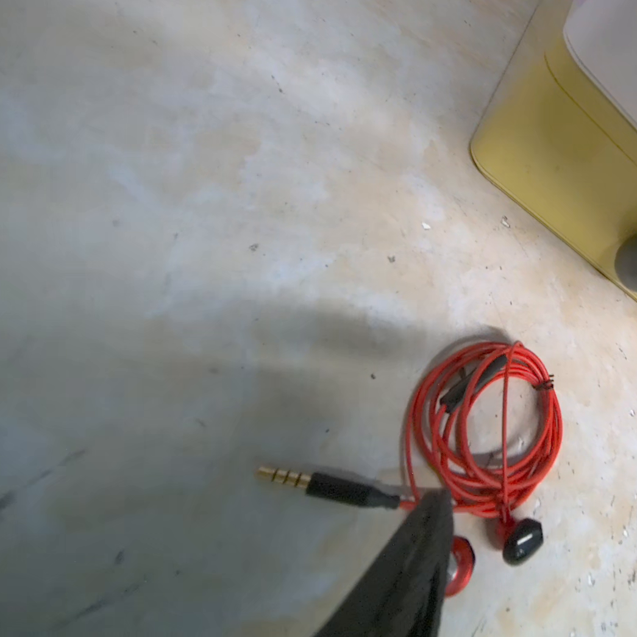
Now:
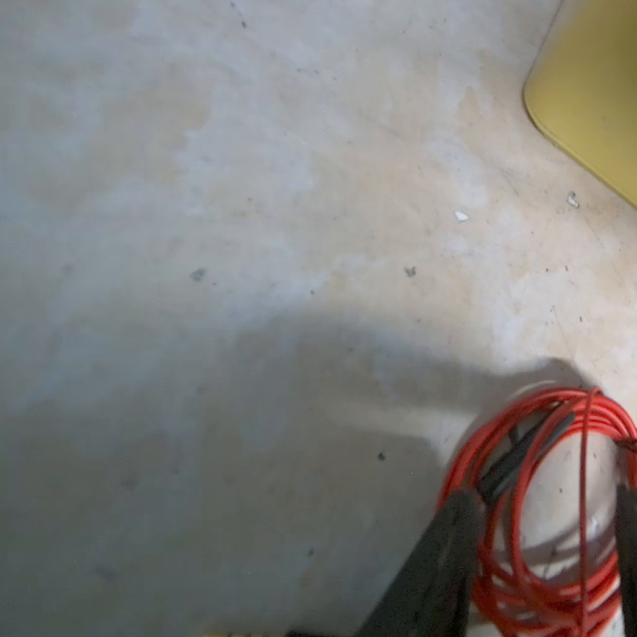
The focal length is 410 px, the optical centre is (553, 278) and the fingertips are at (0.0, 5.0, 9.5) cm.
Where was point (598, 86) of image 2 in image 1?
[522, 145]
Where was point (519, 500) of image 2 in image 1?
[465, 414]
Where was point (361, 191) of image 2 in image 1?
[358, 203]
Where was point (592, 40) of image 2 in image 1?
[516, 116]
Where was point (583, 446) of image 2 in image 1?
[511, 385]
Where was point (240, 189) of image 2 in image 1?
[280, 195]
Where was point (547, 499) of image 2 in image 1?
[487, 420]
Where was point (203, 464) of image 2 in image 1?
[258, 364]
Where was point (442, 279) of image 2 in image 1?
[413, 266]
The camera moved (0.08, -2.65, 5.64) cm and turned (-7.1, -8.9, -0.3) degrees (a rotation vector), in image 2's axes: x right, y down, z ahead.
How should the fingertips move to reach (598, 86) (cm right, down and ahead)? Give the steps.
Same point in image 1: (522, 145)
Lens distortion: small, but non-square pixels can throw off triangulation
Estimated depth ≈ 12.9 cm
Right of the camera ≈ 1.4 cm
Down from the camera ≈ -5.7 cm
From the fingertips = (right, down, depth) − fingertips = (1.4, -5.7, 12.9) − (0.0, 5.0, 9.5) = (1.4, -10.7, 3.4) cm
Would the fingertips close on that exact spot? no
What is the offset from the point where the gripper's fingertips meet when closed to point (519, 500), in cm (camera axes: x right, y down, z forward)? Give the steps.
Same point in image 1: (465, 414)
Lens distortion: small
Without the rotation = (465, 414) rotated by (7.1, 8.9, 0.3) degrees = (531, 357)
Shift in y = 357 − 500 = -143 px
Pixels from centre = 357 − 278 = 79 px
Depth = (focal length × move down − pixels from centre × move ahead) / shift = (410 × (-2.65) − 79 × 5.64) / (-143) = (-1086.5 − 445.56) / (-143) = -1532.06 / (-143) = 10.7 cm
Right of the camera ≈ -0.9 cm
Down from the camera ≈ 5.4 cm
From the fingertips = (right, down, depth) − fingertips = (-0.9, 5.4, 10.7) − (0.0, 5.0, 9.5) = (-0.9, 0.4, 1.2) cm
Would the fingertips close on that exact spot? maybe
